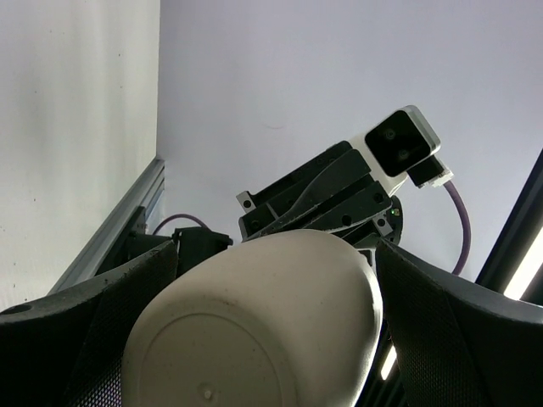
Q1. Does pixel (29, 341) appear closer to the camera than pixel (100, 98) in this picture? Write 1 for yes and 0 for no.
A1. 1

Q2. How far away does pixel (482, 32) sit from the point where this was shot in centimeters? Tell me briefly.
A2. Estimated at 68.8cm.

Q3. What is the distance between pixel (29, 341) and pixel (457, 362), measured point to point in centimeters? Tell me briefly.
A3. Best guess: 9.1cm.

